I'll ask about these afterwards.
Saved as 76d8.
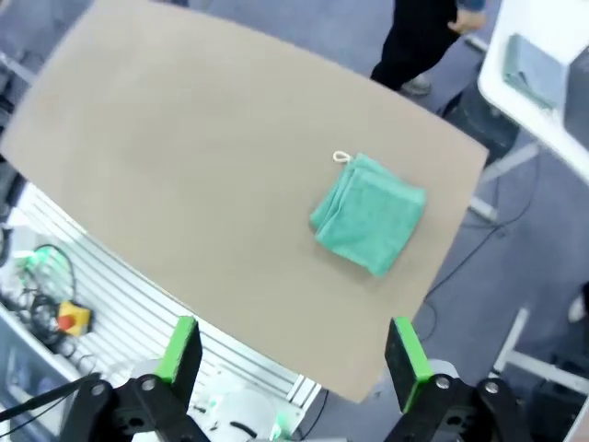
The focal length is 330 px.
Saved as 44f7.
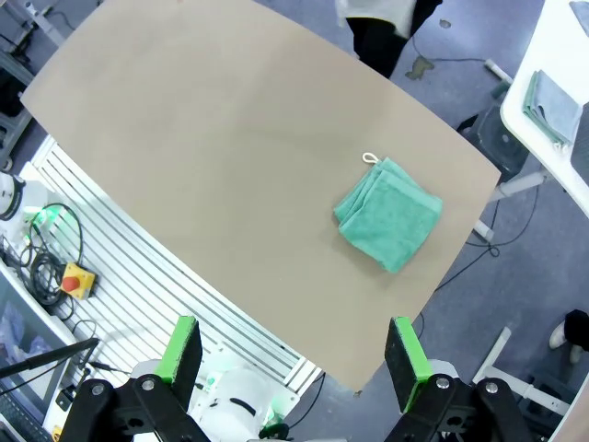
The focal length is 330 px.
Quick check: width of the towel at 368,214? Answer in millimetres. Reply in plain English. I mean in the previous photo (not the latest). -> The width of the towel at 368,214 is 173 mm.
